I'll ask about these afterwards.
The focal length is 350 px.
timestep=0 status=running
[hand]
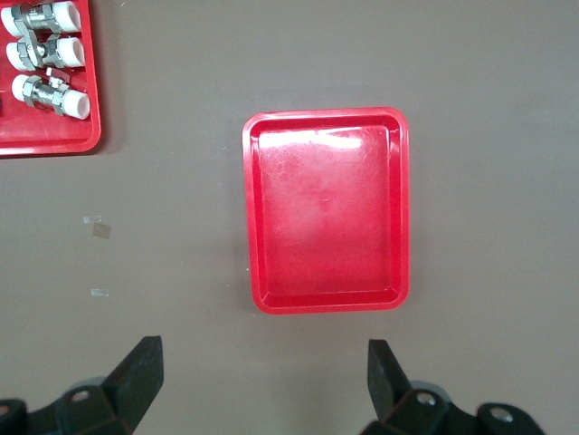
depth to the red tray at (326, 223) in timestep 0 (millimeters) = 601
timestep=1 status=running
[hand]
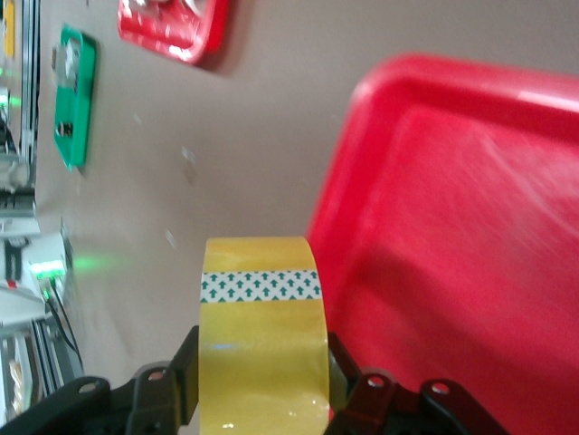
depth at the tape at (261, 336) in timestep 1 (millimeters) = 132
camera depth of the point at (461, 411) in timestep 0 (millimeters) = 109
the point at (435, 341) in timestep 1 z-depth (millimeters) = 225
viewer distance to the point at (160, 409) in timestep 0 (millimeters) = 648
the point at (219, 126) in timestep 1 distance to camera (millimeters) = 412
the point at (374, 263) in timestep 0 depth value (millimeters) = 609
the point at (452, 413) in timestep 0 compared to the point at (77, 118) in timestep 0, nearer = point at (452, 413) in timestep 0
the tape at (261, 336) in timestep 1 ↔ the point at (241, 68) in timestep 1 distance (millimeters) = 324
